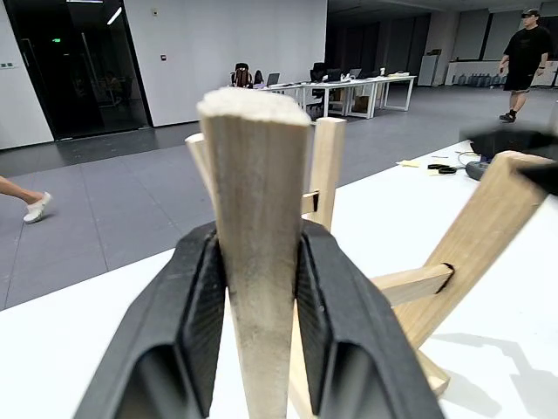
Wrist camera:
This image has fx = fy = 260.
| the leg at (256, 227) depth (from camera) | 7.0 centimeters |
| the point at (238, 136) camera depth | 6.1 centimeters |
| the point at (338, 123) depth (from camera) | 20.7 centimeters |
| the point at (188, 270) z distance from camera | 6.8 centimeters |
